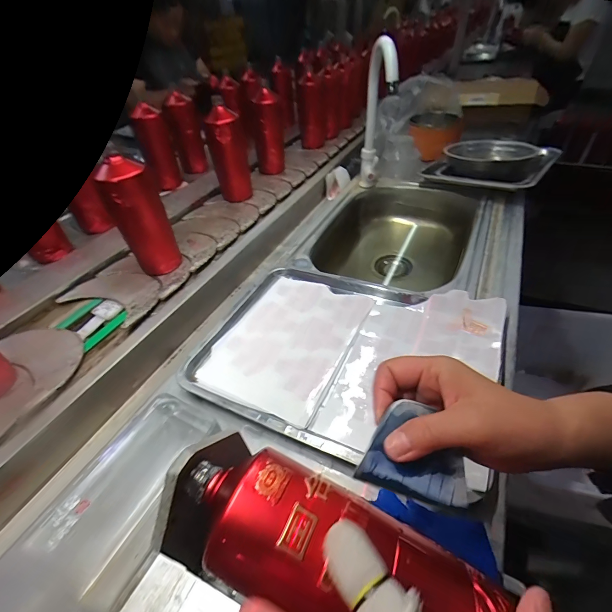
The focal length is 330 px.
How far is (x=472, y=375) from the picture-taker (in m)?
0.233

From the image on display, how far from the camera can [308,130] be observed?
1056mm

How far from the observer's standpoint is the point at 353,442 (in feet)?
1.171

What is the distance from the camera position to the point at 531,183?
70.7 cm

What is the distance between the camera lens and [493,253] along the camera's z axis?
1.972 ft

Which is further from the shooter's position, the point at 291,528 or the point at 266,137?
the point at 266,137

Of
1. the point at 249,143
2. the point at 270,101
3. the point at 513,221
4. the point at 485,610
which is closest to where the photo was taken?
the point at 485,610

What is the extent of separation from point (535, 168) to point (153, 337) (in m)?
0.919

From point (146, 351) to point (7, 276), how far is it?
405 millimetres

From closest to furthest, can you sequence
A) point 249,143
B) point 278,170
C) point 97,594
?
point 97,594 < point 278,170 < point 249,143

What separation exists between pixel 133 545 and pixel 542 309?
3.997 ft

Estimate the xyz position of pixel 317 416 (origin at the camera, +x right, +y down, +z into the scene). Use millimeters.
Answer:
(13, 131, 386)

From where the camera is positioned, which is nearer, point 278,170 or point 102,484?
point 102,484

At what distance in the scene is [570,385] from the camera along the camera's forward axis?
113.6 centimetres

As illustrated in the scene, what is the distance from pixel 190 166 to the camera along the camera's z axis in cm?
97.4

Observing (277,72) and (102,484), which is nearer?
(102,484)

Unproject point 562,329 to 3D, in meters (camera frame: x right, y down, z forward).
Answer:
(0.832, 0.077, 1.055)

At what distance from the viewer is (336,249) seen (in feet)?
3.012

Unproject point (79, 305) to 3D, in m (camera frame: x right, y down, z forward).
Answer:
(-0.393, -0.001, 0.564)

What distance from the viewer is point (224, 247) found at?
658 mm

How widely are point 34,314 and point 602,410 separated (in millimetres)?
747

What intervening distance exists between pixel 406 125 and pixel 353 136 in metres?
0.199

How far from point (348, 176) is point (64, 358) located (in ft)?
2.569
